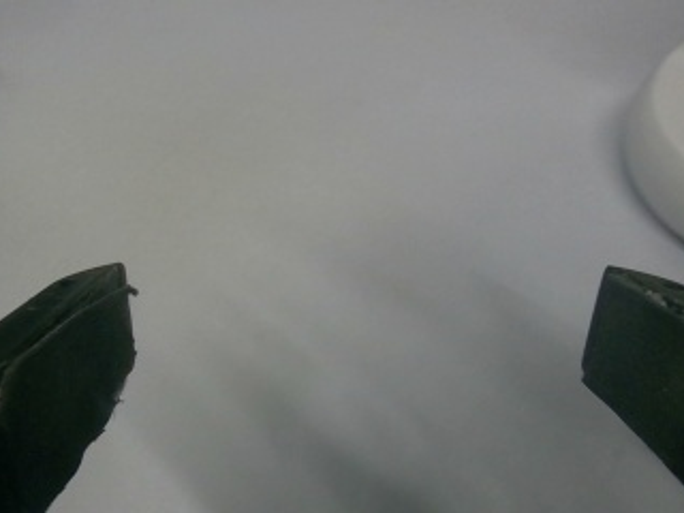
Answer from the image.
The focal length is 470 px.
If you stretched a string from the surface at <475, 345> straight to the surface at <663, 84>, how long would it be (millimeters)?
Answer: 115
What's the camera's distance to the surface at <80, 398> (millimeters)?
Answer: 68
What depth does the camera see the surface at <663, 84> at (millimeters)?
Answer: 172
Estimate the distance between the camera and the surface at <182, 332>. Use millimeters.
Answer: 168
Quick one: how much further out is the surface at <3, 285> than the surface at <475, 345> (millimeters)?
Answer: 35
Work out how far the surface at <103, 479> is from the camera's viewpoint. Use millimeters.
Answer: 141
